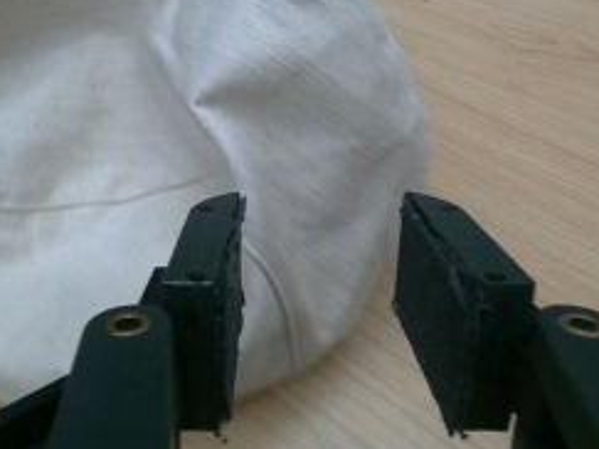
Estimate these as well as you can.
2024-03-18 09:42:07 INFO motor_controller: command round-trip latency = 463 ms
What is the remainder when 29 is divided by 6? The remainder is 5.
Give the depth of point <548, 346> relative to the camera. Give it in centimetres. It's about 6.8 centimeters away.
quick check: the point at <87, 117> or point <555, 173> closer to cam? Looks like the point at <87, 117>.
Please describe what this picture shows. The picture shows a pale fabric item with seams lying on a light wood-grain surface, with two dark gripper fingers in the foreground.
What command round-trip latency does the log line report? 463 ms
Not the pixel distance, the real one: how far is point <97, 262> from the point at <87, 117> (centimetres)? About 5.3 centimeters apart.
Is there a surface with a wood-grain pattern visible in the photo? Yes, there is.
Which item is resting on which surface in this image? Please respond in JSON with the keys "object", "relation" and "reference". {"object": "pale fabric item", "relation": "on", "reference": "light wood-grain surface"}
